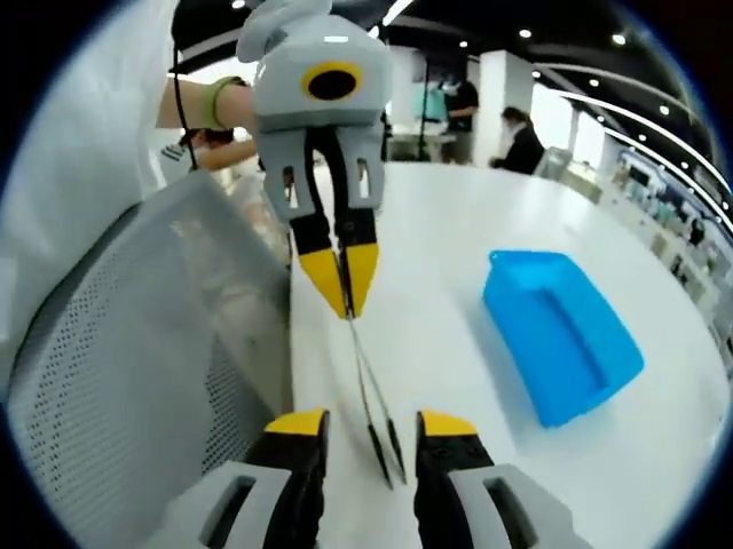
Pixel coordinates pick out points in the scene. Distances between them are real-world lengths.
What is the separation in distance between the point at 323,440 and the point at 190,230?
205 mm

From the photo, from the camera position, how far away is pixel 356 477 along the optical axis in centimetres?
12.1

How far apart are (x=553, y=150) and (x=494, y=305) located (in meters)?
1.700

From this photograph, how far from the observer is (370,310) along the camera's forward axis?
0.749 ft

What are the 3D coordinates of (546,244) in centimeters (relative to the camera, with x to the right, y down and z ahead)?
(31.3, -8.5, 33.9)

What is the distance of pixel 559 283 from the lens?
0.224 meters

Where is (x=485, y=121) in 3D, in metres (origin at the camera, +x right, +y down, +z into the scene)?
(1.793, -2.651, 2.753)

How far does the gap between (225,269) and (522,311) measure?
26.9cm

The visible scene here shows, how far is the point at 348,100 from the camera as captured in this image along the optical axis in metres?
0.101

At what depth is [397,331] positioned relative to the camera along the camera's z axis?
210 millimetres

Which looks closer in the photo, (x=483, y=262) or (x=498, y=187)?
(x=483, y=262)

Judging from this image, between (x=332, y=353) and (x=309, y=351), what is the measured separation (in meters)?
0.019

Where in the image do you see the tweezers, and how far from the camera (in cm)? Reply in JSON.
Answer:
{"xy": [377, 443], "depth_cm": 13.9}

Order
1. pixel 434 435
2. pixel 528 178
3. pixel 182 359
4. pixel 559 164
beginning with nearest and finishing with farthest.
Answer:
pixel 434 435, pixel 182 359, pixel 528 178, pixel 559 164

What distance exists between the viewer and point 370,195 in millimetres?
144

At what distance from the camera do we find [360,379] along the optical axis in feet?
0.576

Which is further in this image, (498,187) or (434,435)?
(498,187)

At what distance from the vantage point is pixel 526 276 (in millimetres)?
228
